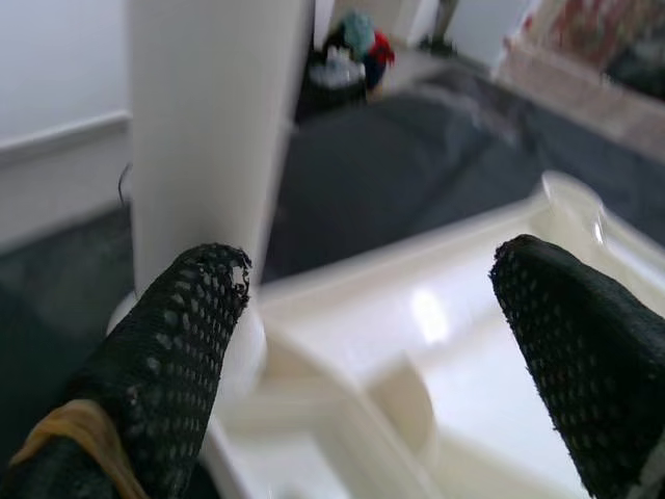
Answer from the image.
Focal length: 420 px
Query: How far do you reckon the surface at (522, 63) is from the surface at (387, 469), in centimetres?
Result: About 110.1 cm
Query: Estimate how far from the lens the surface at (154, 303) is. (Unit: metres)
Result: About 0.069 m
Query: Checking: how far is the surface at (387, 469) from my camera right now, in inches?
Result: About 6.2 in
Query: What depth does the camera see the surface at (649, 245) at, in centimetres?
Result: About 32.9 cm
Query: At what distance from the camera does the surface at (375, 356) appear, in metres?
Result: About 0.196 m
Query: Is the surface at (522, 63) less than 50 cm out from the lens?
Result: No
